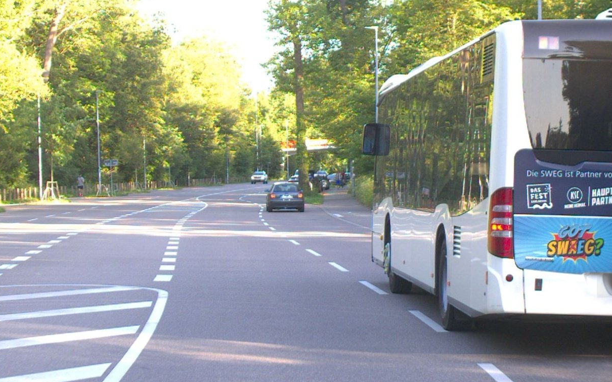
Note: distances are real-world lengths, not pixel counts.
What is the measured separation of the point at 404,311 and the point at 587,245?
6517 mm

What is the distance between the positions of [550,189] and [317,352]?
8.85ft

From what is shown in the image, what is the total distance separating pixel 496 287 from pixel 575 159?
1.66m

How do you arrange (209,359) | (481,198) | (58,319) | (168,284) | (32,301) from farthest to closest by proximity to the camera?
1. (168,284)
2. (32,301)
3. (58,319)
4. (481,198)
5. (209,359)

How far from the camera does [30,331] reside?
16.9 metres

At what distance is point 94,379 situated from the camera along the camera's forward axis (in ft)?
42.9

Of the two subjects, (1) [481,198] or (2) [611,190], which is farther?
(1) [481,198]

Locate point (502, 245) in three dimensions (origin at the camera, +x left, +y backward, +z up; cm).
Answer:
(-165, -1457, -45)

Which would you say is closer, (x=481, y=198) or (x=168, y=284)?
(x=481, y=198)

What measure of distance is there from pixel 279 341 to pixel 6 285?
849 centimetres

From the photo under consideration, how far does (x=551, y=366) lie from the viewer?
561 inches

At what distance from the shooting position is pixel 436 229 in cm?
1929

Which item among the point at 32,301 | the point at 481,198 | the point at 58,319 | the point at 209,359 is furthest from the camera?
the point at 32,301

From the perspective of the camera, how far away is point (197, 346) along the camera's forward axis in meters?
15.4

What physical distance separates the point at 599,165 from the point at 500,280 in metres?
1.42

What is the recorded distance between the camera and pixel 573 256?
13.8 m

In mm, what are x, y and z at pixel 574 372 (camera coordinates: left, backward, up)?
(-2136, -13807, -1438)

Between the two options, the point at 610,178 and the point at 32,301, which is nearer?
the point at 610,178

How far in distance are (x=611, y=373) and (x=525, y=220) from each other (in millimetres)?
1403

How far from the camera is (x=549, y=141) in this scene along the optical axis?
13.7 meters

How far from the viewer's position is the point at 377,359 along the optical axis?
1471cm

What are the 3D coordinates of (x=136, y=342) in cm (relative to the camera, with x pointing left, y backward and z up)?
(155, -1584, -138)

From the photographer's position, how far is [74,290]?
2266cm
